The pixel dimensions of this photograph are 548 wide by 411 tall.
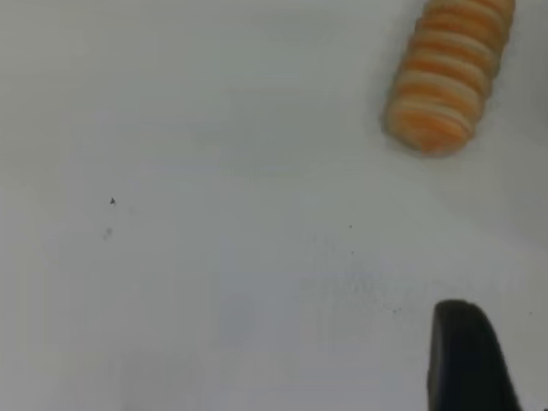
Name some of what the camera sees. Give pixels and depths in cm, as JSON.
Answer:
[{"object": "bread", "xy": [449, 77], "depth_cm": 50.0}]

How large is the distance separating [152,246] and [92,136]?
87mm

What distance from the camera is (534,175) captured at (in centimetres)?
52.2

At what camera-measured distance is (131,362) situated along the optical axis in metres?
0.464

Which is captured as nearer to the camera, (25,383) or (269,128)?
(25,383)

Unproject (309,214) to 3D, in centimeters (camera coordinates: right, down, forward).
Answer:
(2.3, 0.6, 50.3)

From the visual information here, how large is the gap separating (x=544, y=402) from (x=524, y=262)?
0.089 metres

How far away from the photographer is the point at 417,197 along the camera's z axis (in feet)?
1.677

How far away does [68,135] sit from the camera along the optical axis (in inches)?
20.17

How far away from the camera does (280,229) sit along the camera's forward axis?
49.8cm

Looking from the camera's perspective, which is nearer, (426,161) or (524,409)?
(524,409)

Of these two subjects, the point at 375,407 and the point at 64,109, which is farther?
the point at 64,109

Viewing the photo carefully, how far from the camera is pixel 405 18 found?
1.838ft

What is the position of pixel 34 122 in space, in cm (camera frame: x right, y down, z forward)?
(-15.7, -5.5, 51.4)

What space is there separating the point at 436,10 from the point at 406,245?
0.548 feet

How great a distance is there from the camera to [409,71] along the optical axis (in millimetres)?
511

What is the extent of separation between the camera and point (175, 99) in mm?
526

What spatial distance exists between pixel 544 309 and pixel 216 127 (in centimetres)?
24.5
